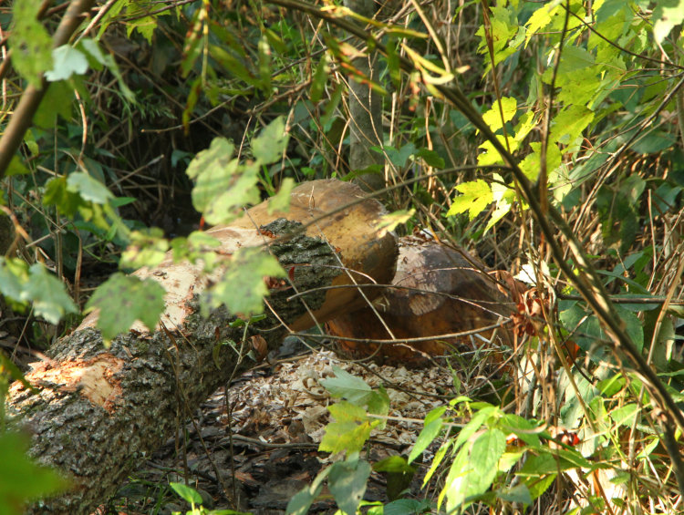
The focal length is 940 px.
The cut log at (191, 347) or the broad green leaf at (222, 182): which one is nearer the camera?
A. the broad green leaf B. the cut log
A. the broad green leaf
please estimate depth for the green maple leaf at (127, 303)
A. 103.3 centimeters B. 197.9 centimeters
A. 103.3 centimeters
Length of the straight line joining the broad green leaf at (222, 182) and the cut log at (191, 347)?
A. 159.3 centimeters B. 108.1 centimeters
B. 108.1 centimeters
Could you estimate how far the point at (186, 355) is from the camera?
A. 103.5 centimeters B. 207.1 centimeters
B. 207.1 centimeters
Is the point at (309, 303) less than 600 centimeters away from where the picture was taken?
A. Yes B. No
A. Yes
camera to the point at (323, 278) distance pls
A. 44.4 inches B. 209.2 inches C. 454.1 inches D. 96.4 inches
D. 96.4 inches
